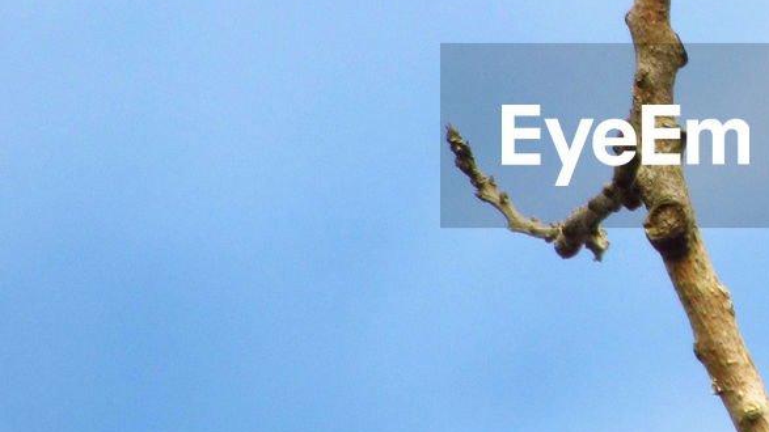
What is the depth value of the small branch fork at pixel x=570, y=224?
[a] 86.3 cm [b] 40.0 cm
a
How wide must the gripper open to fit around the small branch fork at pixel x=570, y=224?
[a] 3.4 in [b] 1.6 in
b
